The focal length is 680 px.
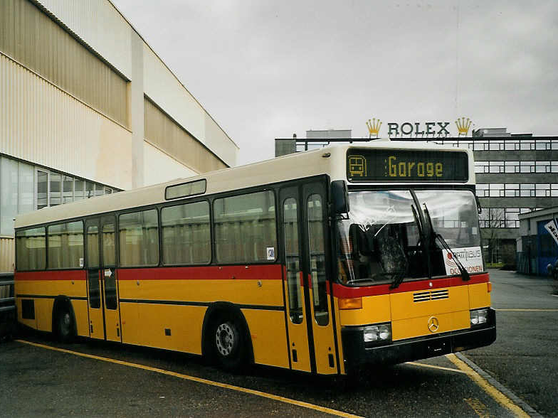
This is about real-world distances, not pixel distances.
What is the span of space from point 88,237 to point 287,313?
6.15 meters

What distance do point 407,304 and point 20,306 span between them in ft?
36.1

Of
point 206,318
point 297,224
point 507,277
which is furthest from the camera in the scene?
point 507,277

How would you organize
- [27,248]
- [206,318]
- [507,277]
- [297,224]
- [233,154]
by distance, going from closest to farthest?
[297,224] < [206,318] < [27,248] < [507,277] < [233,154]

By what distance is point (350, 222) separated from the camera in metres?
7.45

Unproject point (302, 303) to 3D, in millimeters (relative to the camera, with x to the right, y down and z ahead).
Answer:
(275, 1123, 8042)

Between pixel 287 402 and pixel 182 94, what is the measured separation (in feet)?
108

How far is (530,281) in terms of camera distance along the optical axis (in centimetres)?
3461

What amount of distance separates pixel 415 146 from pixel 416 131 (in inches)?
2796

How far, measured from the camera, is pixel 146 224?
11.3 metres

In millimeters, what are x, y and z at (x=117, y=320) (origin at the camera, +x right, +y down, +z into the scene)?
(-2900, 2008, 12064)

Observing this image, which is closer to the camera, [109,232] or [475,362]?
[475,362]

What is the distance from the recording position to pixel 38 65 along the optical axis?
775 inches

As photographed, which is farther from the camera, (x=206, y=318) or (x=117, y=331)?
(x=117, y=331)

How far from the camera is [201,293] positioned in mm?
9864

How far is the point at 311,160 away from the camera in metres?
8.01

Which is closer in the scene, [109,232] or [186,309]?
[186,309]

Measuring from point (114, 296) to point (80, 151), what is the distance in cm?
1215

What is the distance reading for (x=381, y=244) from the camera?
7.51 meters

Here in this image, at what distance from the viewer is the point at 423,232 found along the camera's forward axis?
7.79 metres

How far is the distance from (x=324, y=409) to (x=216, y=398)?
1393mm

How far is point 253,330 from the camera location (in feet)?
28.8

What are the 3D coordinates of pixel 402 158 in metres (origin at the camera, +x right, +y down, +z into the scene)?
(1.46, -0.59, 7.99)
